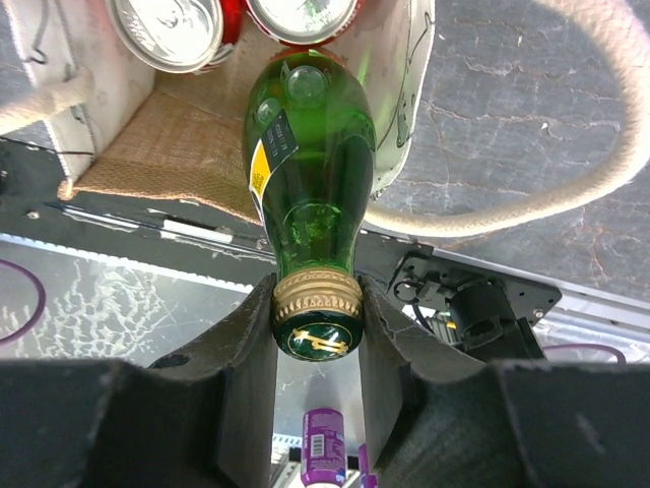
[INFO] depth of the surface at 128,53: 234 millimetres
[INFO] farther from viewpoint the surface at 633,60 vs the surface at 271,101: The surface at 271,101
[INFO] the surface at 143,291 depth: 469 millimetres
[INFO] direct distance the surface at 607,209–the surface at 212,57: 398 millimetres
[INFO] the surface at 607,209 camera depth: 395 millimetres
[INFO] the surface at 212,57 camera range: 202 millimetres
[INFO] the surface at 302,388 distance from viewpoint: 599 millimetres
